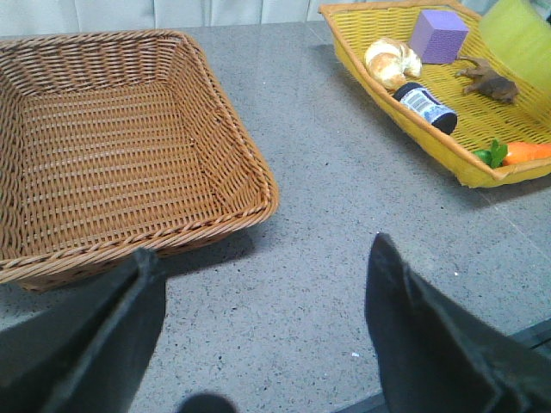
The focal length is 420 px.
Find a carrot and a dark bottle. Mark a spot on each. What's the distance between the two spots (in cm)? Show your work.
Carrot: at (519, 151), depth ≈ 47.6 cm
Dark bottle: at (411, 95), depth ≈ 53.6 cm
Offset across the image ≈ 12.6 cm
Depth offset = 53.6 - 47.6 = 6.0 cm
Total distance = √(offset across the image² + depth offset²) = √(12.6² + 6.0²) = 14.0 cm
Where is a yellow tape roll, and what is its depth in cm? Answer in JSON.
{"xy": [515, 32], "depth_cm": 43.4}
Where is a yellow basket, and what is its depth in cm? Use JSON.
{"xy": [358, 23], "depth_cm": 67.0}
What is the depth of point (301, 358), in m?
0.323
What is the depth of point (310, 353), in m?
0.326
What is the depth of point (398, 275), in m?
0.095
